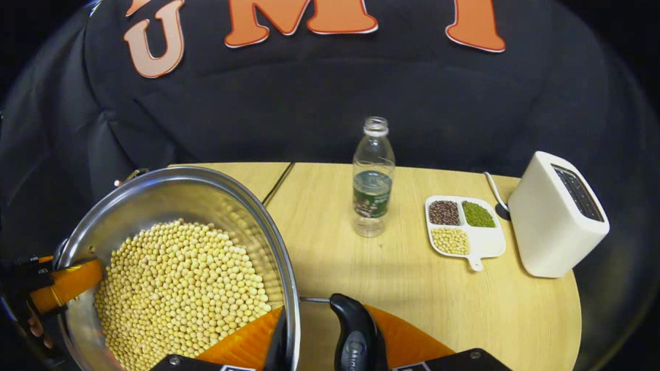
distance camera to the soybeans seen at (180, 296) - 17 cm.
nearest pick (the point at (196, 204), the point at (388, 182)) - The point at (196, 204).
sensor-to-point at (343, 200) distance - 49 cm.
the point at (388, 182) to the soybeans seen at (180, 296) straight line - 30 cm.
depth of the point at (163, 220) - 22 cm.
distance between the point at (201, 88) and the point at (237, 174) - 30 cm.
the point at (201, 88) depth from viewpoint - 52 cm.
the point at (184, 103) z-depth - 56 cm.
